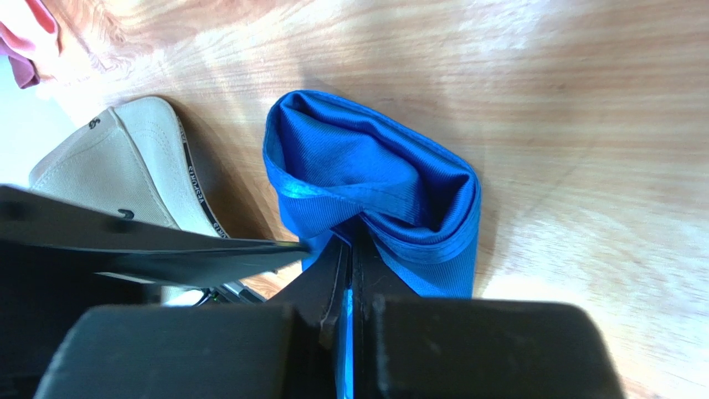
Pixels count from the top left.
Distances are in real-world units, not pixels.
How far does point (653, 89) sit from point (256, 132)? Round it.

approx. 16 centimetres

What is the true 3D distance from point (257, 27) to point (186, 256)? Round it.

approx. 10 centimetres

What distance is point (653, 89) from the camera at? Round it.

approx. 7 centimetres

distance from camera to point (554, 212)? Round it.

approx. 10 centimetres

Would you say point (114, 192) sits under 20 centimetres away from the camera?

no

How far are point (220, 120) and point (554, 212) from each other? Round it.

approx. 17 centimetres

